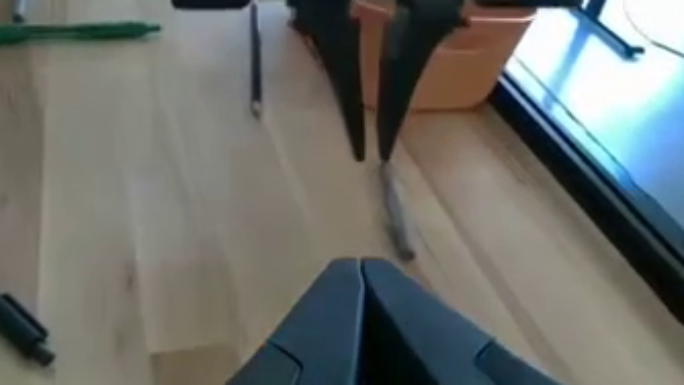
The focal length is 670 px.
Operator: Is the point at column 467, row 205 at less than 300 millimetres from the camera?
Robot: No.
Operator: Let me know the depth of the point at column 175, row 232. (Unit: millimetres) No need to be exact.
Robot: 332 millimetres.
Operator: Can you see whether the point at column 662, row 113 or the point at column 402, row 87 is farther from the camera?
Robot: The point at column 662, row 113.
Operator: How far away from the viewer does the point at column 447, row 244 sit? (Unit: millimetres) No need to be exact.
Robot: 371 millimetres.
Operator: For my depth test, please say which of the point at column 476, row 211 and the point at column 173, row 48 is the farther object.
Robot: The point at column 173, row 48.
